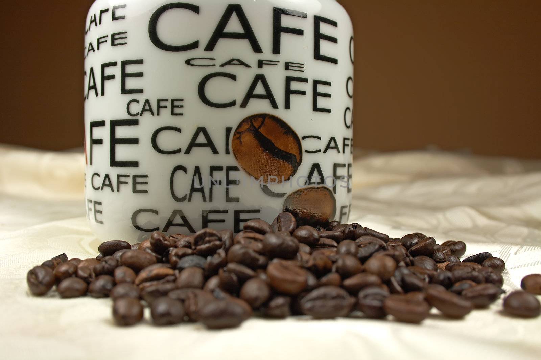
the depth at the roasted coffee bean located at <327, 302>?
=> 15.5 centimeters
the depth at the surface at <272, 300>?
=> 15.6 centimeters
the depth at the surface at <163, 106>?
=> 18.9 centimeters
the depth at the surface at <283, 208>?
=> 19.6 centimeters
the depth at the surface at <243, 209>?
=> 19.2 centimeters
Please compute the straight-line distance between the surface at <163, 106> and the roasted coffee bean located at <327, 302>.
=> 6.9 centimeters
